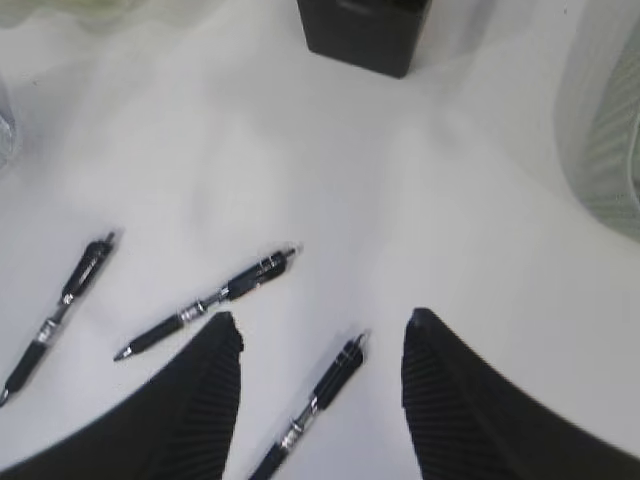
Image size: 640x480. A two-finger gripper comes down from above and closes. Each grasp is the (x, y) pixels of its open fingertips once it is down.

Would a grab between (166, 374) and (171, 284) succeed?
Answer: Yes

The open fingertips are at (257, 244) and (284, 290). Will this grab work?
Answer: No

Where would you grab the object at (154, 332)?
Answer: [[193, 285], [214, 327]]

